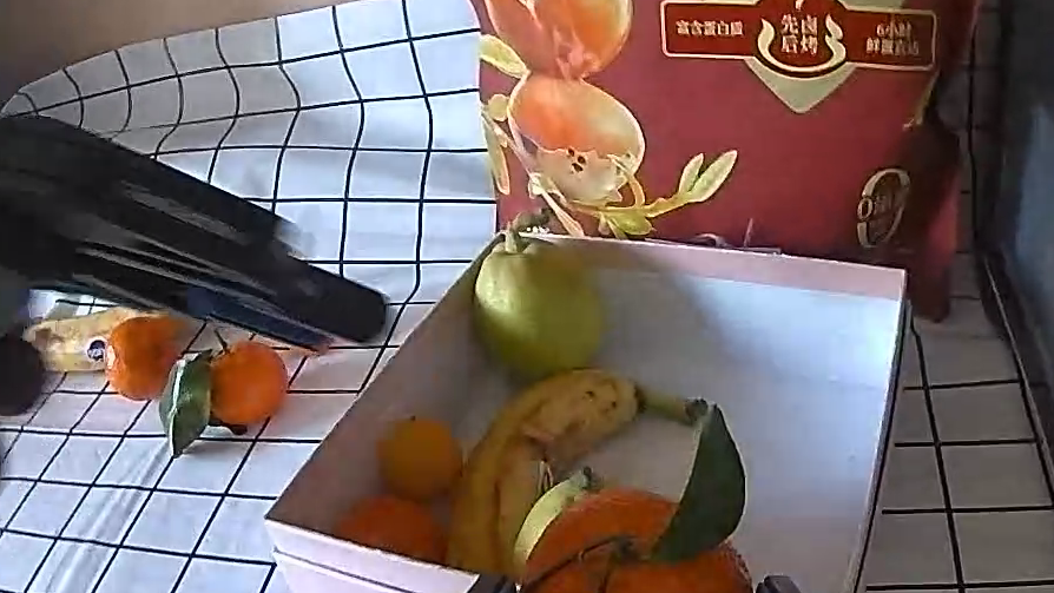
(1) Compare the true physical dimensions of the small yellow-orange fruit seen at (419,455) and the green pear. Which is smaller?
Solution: the small yellow-orange fruit
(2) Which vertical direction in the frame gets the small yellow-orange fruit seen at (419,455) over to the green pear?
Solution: up
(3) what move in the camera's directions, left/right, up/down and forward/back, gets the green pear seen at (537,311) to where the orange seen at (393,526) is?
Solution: left 1.9 inches, down 3.3 inches, back 2.2 inches
